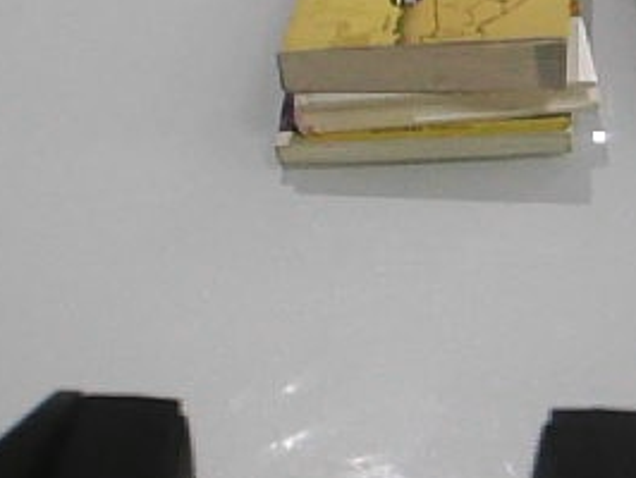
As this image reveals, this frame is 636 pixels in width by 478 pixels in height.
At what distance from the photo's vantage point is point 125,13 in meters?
0.769

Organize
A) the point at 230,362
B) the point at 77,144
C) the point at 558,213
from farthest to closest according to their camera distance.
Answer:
the point at 77,144, the point at 558,213, the point at 230,362

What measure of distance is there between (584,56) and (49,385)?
312mm

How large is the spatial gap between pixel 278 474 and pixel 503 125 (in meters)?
0.227

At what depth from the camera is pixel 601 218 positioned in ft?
1.836

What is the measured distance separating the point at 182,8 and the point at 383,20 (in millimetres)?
212

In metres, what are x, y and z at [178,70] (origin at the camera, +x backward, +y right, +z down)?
(-0.709, -0.084, -0.102)

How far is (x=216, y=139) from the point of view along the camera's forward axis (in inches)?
25.57

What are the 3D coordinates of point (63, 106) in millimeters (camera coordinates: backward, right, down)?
(-693, -149, -78)

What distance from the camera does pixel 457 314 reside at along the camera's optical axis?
52.5 centimetres

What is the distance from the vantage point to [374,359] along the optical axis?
510 mm

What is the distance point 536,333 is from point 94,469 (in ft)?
1.386

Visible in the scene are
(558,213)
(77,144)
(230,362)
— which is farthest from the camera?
(77,144)

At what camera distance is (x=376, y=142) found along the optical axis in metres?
0.607

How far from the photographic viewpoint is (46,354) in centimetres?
53.9

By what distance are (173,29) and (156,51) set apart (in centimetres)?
2.5

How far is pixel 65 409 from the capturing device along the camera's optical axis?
0.113 metres

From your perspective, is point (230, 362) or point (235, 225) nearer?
point (230, 362)

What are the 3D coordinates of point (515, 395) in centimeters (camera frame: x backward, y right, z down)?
(-48.5, 8.2, 6.5)

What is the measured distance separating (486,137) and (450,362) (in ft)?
0.475

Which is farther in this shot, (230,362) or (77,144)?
(77,144)

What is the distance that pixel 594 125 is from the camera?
615 millimetres
